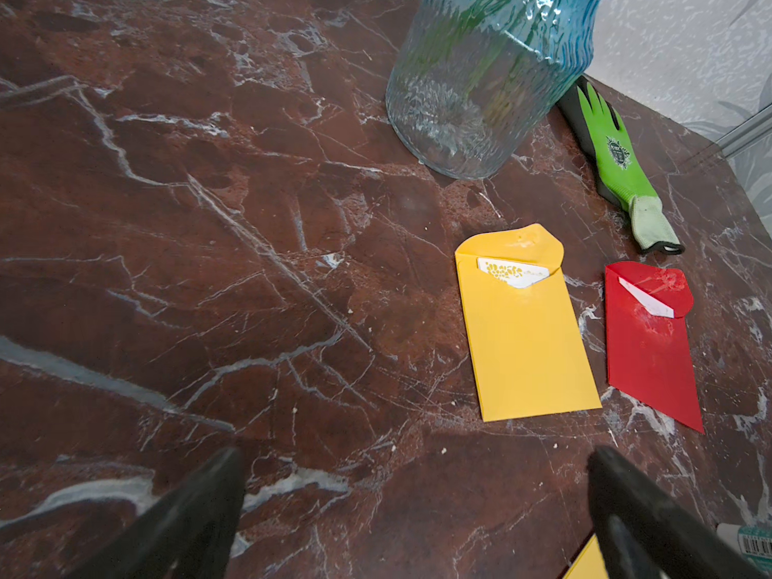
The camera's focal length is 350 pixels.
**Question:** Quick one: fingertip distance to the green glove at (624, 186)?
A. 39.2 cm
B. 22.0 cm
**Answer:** A. 39.2 cm

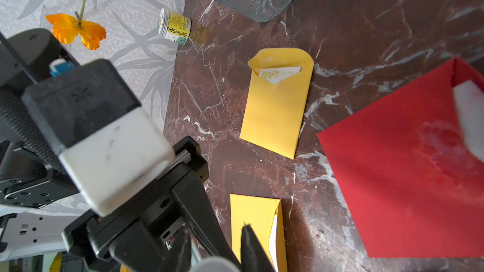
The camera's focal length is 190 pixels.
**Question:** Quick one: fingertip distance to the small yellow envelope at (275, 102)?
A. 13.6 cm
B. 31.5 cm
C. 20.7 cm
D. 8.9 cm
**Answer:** C. 20.7 cm

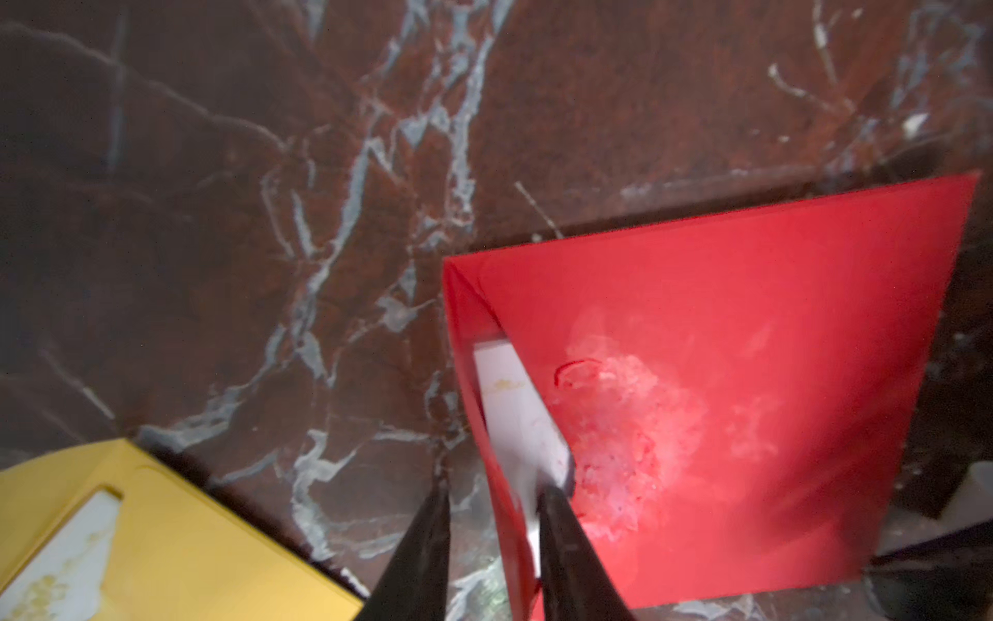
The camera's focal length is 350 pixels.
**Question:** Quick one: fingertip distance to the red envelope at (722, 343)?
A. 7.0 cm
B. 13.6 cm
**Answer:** A. 7.0 cm

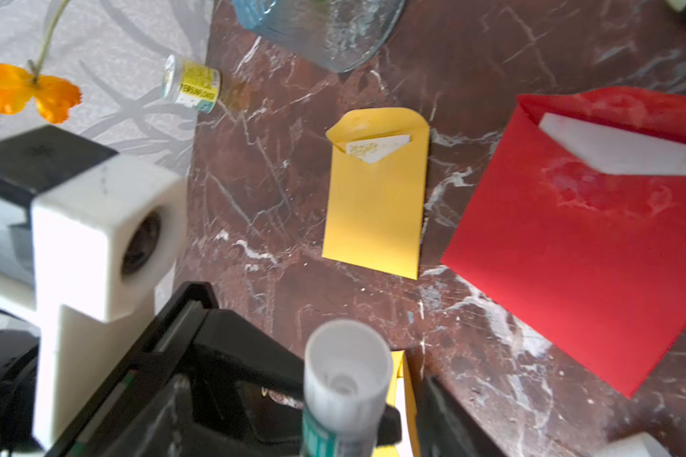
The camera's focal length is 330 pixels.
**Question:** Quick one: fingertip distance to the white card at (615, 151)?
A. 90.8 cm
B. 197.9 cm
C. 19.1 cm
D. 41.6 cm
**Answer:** C. 19.1 cm

